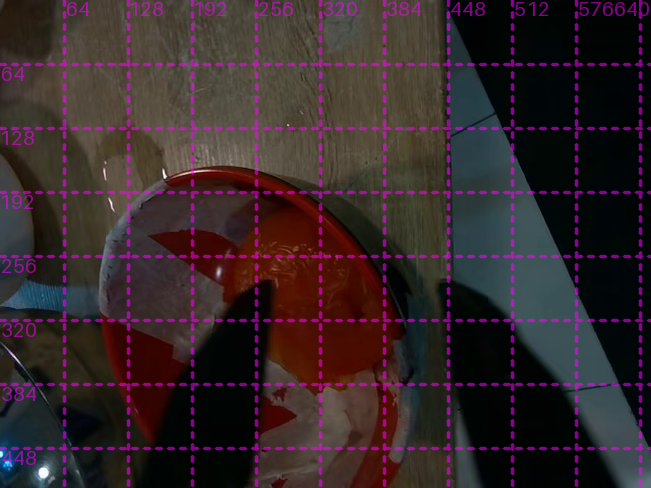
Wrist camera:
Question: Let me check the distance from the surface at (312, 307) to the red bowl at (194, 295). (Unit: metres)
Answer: 0.063 meters.

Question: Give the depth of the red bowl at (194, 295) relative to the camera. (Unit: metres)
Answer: 0.194 meters.

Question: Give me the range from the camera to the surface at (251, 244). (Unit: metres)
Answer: 0.176 meters.

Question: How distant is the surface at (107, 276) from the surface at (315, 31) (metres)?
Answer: 0.134 meters.

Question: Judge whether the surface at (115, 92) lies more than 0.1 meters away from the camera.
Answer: Yes.

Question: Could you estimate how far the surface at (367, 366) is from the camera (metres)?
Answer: 0.168 meters.

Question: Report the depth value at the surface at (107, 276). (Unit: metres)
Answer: 0.161 meters.

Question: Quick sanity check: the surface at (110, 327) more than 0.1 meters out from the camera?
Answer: Yes.

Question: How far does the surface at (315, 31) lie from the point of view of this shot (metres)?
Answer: 0.175 meters.

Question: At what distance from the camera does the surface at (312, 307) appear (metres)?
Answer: 0.167 meters.

